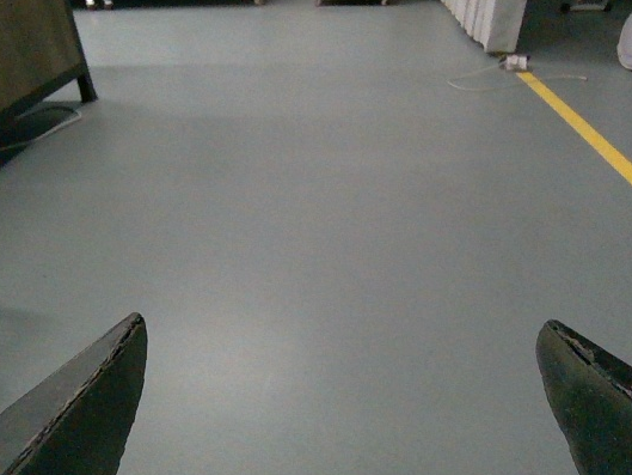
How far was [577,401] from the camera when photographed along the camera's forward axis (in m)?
0.09

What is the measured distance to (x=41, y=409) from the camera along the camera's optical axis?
0.227 feet

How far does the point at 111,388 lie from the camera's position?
81mm

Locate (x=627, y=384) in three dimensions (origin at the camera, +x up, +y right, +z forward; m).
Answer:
(-0.024, 0.051, 0.079)

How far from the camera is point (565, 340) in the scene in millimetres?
92

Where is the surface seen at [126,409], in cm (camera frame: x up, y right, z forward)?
(-3.2, -3.5, 8.8)

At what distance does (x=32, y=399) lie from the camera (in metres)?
0.07

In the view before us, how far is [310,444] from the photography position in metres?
0.62

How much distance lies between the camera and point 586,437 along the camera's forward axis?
86 millimetres

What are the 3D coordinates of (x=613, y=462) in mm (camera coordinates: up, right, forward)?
(-37, 49, 81)

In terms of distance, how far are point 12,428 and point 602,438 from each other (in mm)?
93

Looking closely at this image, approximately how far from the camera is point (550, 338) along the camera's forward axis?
97 millimetres

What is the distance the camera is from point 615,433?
8.0cm
